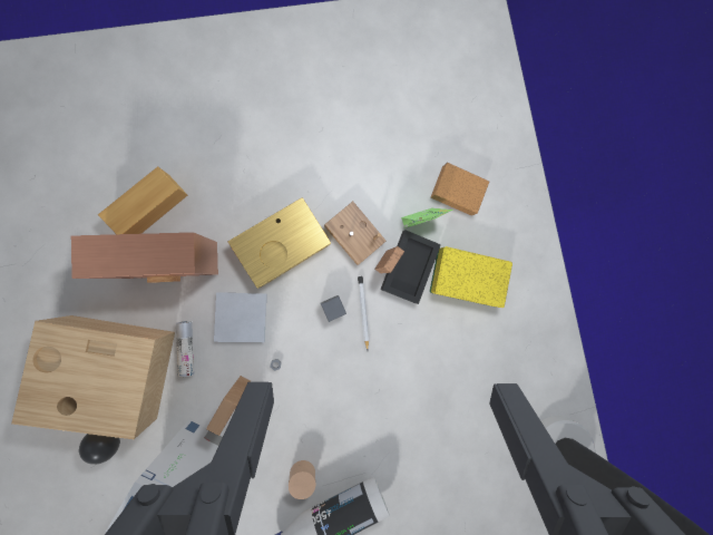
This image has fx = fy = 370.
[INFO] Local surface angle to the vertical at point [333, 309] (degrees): 90
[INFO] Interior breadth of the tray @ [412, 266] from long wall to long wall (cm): 3.7
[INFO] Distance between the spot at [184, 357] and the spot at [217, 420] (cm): 10.7
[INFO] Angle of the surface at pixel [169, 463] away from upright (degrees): 0
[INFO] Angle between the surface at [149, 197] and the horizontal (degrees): 0
